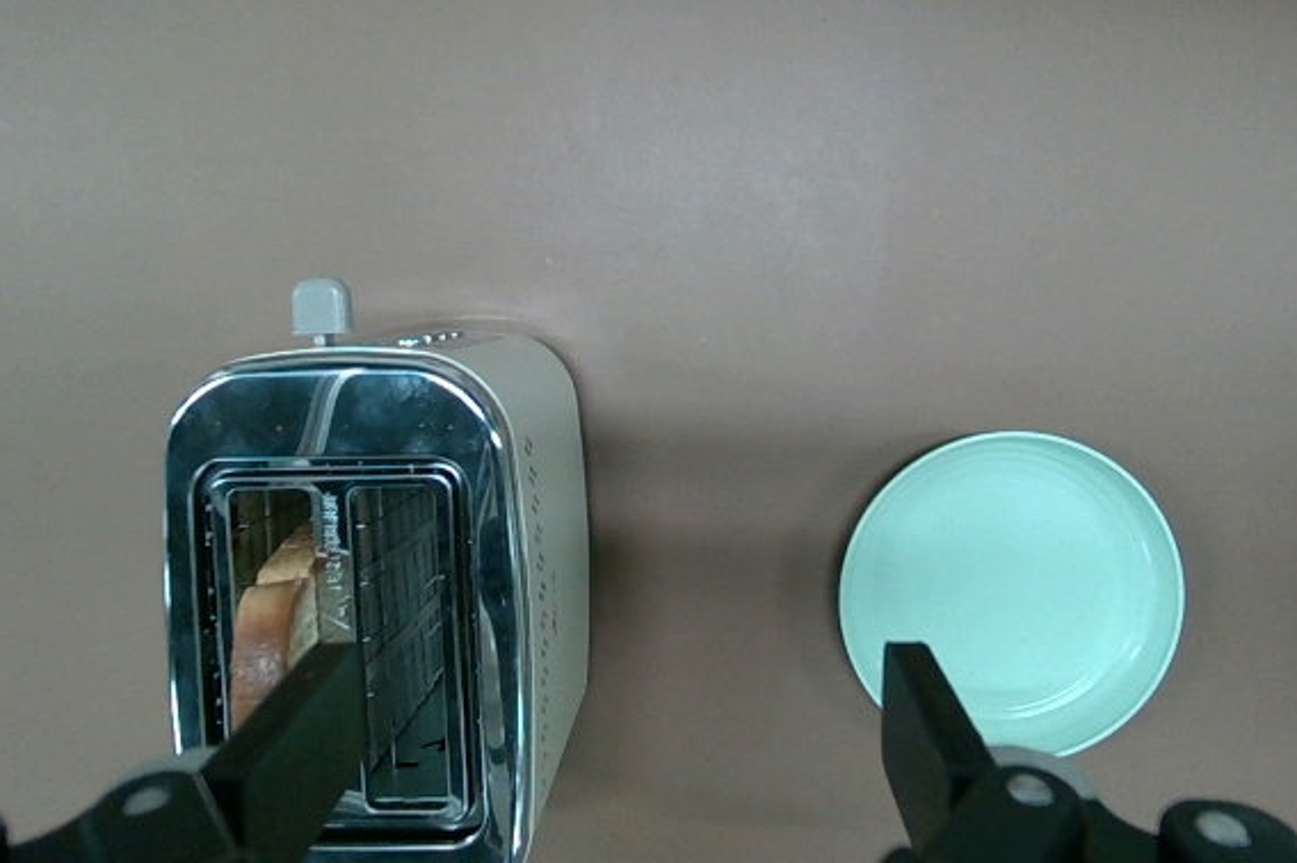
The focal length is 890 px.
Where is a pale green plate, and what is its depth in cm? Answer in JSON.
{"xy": [1017, 553], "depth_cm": 53.0}
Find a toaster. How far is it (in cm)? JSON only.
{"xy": [423, 446], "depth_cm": 36.0}
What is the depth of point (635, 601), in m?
0.549
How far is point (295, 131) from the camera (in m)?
0.544
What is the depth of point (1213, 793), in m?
0.536
